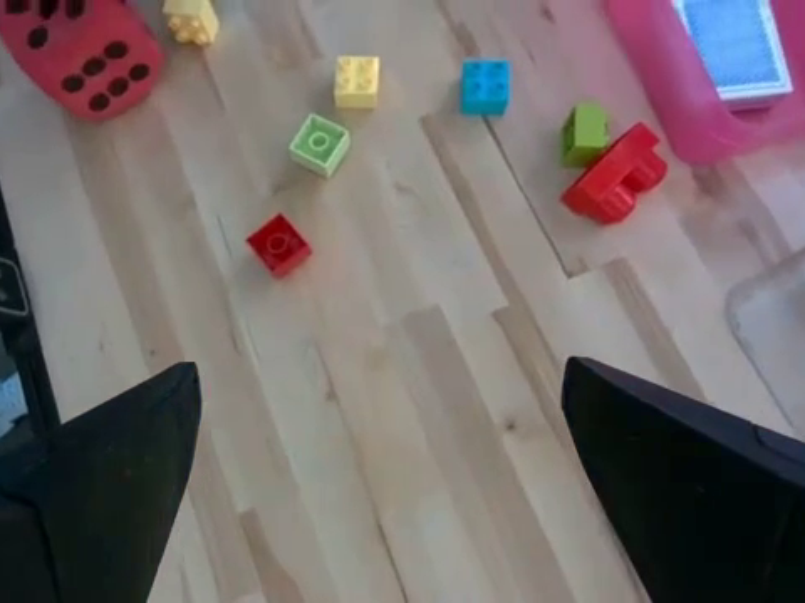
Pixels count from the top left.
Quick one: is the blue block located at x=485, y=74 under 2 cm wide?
no

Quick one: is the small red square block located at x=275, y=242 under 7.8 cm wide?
yes

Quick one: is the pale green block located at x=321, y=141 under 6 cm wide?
yes

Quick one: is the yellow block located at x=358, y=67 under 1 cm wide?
no

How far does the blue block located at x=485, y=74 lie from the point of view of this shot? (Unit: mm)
389 mm

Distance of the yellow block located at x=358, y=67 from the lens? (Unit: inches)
15.8 in

